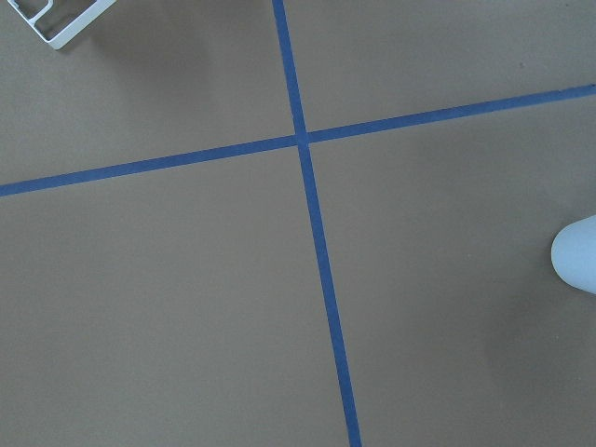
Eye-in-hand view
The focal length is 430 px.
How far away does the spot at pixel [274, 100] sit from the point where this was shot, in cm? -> 38.5 cm
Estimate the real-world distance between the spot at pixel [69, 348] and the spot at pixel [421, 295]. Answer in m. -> 0.308 m
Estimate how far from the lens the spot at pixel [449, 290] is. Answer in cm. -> 37.5 cm
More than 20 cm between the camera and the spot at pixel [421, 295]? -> yep
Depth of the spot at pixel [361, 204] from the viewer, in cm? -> 38.0 cm
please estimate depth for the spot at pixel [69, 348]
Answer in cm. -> 37.5 cm
